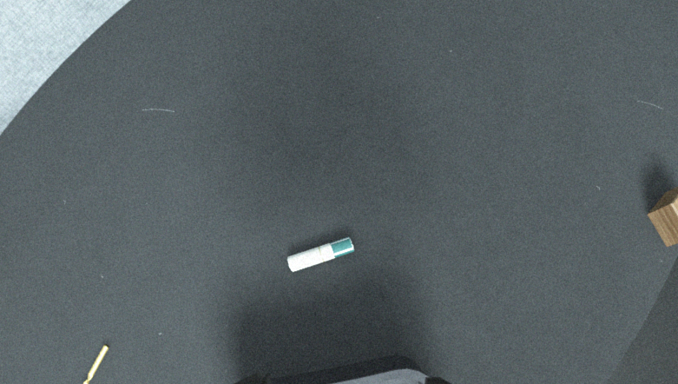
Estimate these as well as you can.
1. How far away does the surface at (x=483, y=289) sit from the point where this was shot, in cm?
I'd say 24.3 centimeters.
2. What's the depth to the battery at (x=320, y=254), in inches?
It's roughly 9.8 inches from the lens.
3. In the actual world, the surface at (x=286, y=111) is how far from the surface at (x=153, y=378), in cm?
About 23.0 centimeters apart.
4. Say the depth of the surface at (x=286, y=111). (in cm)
It's 29.5 centimeters away.
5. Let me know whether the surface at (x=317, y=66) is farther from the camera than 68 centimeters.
Nope.
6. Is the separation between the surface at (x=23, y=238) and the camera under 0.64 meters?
Yep.
